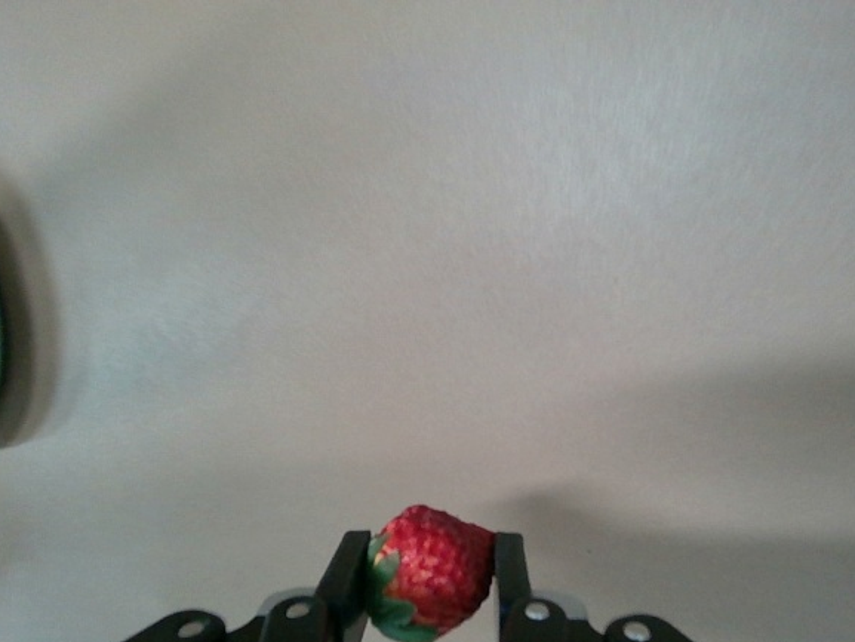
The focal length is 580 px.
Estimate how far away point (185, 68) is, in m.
0.262
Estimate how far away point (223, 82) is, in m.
0.253
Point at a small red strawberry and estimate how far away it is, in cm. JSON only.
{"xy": [431, 559], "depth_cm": 13.6}
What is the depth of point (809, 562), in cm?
17.6
